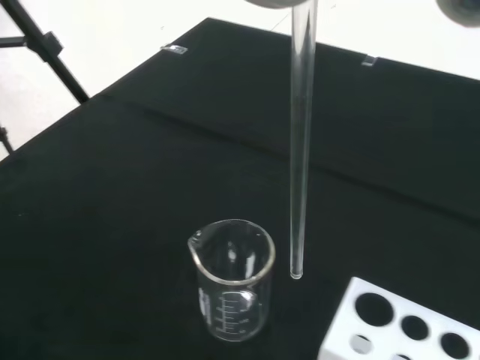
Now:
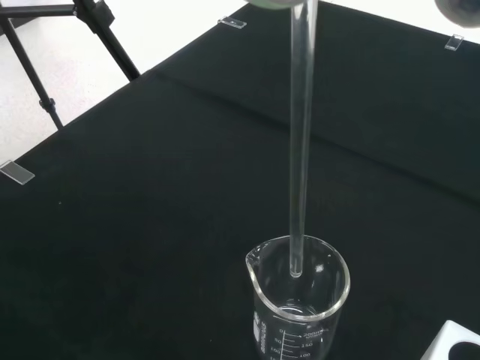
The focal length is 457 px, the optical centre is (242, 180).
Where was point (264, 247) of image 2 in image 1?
[204, 232]
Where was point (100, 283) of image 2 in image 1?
[62, 282]
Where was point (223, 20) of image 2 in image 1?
[165, 47]
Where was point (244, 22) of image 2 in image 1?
[186, 48]
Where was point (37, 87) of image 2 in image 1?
out of view
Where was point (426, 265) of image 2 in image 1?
[347, 245]
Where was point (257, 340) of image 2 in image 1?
[204, 314]
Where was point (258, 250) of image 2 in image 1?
[198, 234]
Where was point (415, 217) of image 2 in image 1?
[337, 207]
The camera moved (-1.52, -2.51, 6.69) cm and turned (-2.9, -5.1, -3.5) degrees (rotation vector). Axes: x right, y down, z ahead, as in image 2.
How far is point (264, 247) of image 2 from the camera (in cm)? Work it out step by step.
Same point in image 1: (204, 232)
Lens distortion: small
Without the rotation = (204, 232) rotated by (2.9, 5.1, 3.5) degrees = (242, 207)
Shift in y = 207 - 247 = -40 px
Pixels from centre = 207 - 180 = 27 px
Depth = (focal length * move down - pixels from centre * move ahead) / shift = (457 * (-2.51) - 27 * 6.69) / (-40) = (-1147.07 - 180.63) / (-40) = -1327.7 / (-40) = 33.2 cm
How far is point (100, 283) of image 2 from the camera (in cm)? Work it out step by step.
Same point in image 1: (62, 282)
Lens distortion: small
Without the rotation = (62, 282) rotated by (2.9, 5.1, 3.5) degrees = (104, 246)
Shift in y = 246 - 283 = -37 px
Pixels from centre = 246 - 180 = 66 px
Depth = (focal length * move down - pixels from centre * move ahead) / shift = (457 * (-2.51) - 66 * 6.69) / (-37) = (-1147.07 - 441.54) / (-37) = -1588.61 / (-37) = 42.9 cm
